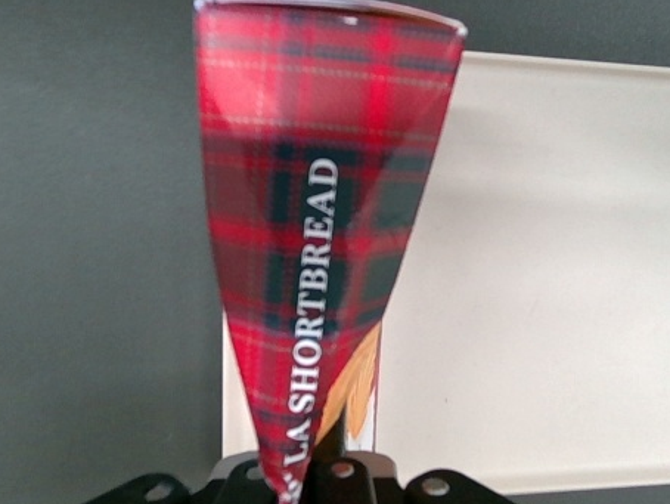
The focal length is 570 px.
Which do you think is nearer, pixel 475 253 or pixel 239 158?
pixel 239 158

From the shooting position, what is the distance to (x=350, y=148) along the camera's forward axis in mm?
86

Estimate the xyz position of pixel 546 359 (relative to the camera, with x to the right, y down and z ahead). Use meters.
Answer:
(0.133, 0.067, 0.356)

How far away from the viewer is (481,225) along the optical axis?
33.0 centimetres

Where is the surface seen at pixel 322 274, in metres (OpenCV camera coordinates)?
(-0.002, 0.003, 0.091)

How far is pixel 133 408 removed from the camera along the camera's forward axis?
1.086 ft

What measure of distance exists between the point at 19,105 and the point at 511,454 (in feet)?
1.144

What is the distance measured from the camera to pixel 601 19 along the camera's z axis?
1.024 feet

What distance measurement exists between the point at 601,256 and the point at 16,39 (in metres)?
0.342

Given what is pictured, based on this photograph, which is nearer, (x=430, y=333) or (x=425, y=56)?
(x=425, y=56)

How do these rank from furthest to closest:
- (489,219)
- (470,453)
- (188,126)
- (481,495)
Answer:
1. (470,453)
2. (489,219)
3. (188,126)
4. (481,495)

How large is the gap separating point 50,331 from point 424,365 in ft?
0.695

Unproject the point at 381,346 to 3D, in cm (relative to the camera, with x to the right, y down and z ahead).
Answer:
(2.8, 5.6, 33.9)

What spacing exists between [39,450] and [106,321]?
3.39 inches

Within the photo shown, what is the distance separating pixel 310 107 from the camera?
0.277 ft

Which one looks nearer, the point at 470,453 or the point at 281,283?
the point at 281,283

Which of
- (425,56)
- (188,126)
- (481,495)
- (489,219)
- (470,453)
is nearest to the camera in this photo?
(425,56)

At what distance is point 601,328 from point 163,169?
27.9cm

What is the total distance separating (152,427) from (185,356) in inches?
1.87

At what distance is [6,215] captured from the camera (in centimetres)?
29.8

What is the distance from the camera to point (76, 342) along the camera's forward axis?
12.52 inches

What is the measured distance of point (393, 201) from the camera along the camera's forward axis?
0.091 meters

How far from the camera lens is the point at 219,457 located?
13.56 inches
